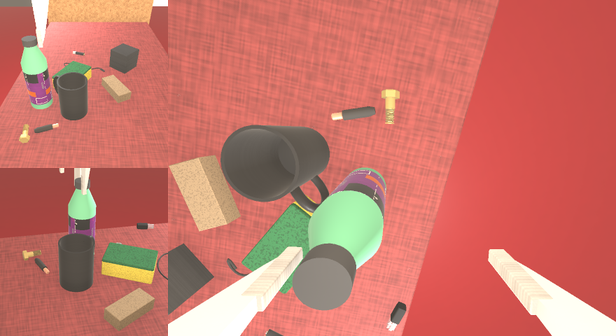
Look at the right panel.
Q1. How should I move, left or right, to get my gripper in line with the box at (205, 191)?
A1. left

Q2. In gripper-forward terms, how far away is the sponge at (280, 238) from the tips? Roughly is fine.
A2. Roughly 12 cm.

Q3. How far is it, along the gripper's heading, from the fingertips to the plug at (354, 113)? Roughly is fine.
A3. It's 14 cm.

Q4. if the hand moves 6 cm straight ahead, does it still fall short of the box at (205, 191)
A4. yes

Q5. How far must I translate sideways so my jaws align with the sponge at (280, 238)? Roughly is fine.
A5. Looks like 13 cm to the left.

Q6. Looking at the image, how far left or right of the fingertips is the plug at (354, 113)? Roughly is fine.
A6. About 5 cm to the left, I think.

